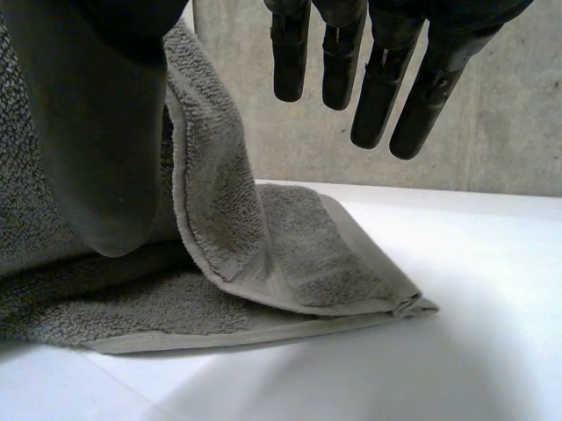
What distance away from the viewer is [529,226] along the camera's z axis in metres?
0.381

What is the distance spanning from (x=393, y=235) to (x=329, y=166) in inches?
12.47

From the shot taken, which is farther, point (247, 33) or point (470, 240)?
point (247, 33)

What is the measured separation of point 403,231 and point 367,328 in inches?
7.82

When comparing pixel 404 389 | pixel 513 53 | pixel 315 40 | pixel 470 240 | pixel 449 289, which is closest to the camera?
pixel 404 389

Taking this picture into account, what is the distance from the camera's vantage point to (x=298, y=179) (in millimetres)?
722

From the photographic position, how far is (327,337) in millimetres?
212

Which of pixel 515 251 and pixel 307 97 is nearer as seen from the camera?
pixel 515 251

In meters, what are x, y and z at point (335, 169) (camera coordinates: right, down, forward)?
(0.110, -0.073, 0.670)

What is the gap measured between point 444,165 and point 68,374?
1.827 ft

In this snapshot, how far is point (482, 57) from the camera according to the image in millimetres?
498

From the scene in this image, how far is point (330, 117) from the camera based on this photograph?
0.653 metres

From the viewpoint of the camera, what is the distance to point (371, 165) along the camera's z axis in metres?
0.627

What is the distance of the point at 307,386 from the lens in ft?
0.575

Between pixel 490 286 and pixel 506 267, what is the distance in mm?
45

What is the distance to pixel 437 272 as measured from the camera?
292 mm

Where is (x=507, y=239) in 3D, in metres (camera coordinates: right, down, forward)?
(0.237, 0.032, 0.353)

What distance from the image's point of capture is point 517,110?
48.8cm

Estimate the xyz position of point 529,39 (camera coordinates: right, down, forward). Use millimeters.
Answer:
(341, -228, 464)

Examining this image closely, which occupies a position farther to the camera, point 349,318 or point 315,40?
point 315,40

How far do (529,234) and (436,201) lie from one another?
0.501ft

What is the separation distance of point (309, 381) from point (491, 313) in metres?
0.138

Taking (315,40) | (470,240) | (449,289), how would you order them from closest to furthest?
(449,289) → (470,240) → (315,40)
